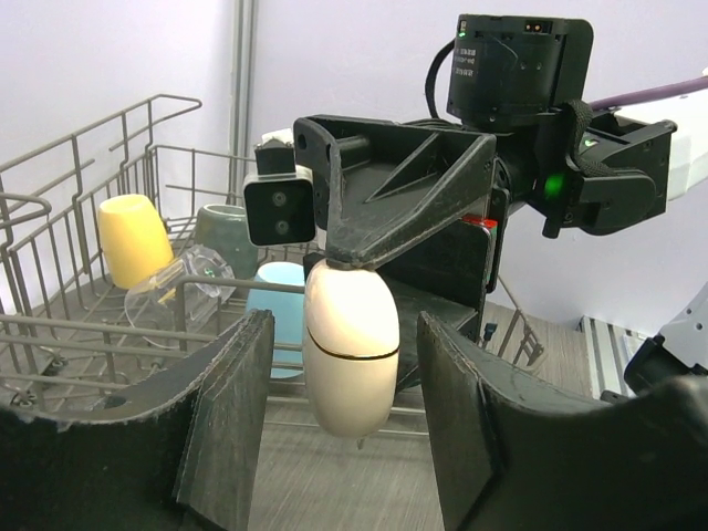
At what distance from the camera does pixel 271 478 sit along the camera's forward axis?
40.2 cm

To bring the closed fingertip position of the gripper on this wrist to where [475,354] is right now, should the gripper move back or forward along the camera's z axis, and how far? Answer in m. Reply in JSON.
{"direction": "back", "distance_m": 0.047}

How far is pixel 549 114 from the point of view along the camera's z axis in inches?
9.18

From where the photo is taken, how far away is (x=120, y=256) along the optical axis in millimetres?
530

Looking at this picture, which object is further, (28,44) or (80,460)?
(28,44)

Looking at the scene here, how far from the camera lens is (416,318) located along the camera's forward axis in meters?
0.182

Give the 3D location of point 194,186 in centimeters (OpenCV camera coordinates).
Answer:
(-30.7, -15.6, 82.7)

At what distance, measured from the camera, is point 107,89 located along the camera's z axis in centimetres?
59.8

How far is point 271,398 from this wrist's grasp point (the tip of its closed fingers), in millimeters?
354

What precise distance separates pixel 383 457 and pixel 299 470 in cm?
8.7

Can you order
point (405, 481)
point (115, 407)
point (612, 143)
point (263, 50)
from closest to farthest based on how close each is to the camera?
1. point (115, 407)
2. point (612, 143)
3. point (405, 481)
4. point (263, 50)

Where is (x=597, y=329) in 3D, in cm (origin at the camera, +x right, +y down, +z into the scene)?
(41.7, 10.5, 74.0)

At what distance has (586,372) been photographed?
0.626 meters

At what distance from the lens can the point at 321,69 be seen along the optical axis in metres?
0.780

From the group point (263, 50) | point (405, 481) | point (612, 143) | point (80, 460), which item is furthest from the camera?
point (263, 50)

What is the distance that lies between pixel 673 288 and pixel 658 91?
0.548 meters

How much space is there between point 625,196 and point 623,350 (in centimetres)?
55.5

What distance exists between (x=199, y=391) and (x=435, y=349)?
2.49 inches

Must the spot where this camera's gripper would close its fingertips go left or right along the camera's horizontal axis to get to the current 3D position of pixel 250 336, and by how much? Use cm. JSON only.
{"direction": "left", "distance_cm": 2.5}

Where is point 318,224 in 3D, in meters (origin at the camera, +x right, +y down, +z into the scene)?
(-0.020, -0.024, 0.240)

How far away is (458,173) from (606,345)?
0.684 m

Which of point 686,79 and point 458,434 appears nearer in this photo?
point 458,434

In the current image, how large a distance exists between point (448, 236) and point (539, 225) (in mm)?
623

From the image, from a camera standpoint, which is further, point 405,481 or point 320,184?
point 405,481

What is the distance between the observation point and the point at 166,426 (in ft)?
0.212

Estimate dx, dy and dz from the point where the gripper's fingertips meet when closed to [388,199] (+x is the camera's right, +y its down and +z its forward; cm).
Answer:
(1.5, -4.2, 0.1)

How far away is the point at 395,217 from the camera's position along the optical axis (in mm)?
136
